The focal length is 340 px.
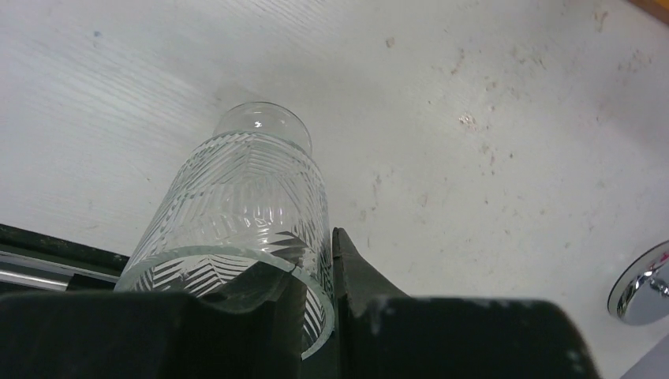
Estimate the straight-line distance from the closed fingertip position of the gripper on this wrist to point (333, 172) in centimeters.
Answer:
13.6

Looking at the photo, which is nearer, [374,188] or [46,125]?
[46,125]

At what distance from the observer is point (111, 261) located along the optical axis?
0.881ft

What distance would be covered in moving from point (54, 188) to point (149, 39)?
123 mm

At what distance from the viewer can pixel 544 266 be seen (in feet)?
1.36

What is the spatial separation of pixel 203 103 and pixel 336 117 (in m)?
0.10

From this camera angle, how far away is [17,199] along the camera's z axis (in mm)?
229

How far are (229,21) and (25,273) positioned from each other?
0.24m

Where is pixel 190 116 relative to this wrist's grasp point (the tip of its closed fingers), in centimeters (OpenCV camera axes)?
(-9.3, -7.0, 8.4)

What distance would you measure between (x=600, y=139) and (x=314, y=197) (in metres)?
0.35

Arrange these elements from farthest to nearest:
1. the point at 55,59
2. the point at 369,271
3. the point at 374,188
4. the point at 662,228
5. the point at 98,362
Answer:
the point at 662,228 → the point at 374,188 → the point at 55,59 → the point at 369,271 → the point at 98,362

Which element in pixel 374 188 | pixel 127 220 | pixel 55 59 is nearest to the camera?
pixel 55 59

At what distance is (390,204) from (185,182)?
22.0 cm

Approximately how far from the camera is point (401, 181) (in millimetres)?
303

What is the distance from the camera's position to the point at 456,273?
1.238 feet

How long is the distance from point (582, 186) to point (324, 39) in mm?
324

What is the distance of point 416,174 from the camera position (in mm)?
304

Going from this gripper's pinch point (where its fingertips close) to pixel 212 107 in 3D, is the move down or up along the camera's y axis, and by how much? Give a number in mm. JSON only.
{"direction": "up", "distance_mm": 76}

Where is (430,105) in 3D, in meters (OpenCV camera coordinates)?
(0.079, -0.072, 0.277)

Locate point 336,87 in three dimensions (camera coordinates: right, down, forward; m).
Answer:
(0.003, -0.078, 0.250)

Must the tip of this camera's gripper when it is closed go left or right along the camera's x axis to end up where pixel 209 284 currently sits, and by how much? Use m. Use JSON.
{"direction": "left", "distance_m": 0.043}

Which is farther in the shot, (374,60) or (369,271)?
(374,60)

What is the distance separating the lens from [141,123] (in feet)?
0.75

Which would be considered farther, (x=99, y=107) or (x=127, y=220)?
(x=127, y=220)

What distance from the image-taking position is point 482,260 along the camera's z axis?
37.8 cm

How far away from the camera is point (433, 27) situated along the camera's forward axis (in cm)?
24.9

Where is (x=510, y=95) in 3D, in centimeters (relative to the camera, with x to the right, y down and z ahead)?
(15.3, -8.5, 29.2)
